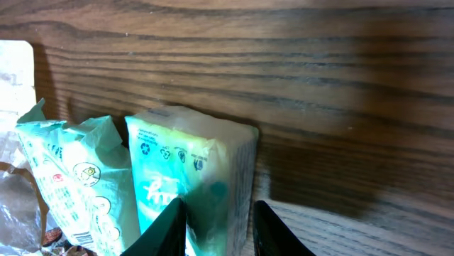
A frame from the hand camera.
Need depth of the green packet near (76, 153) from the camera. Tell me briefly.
Around 10.6 centimeters.
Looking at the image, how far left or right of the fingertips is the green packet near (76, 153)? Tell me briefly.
About 6.9 centimeters left, I think.
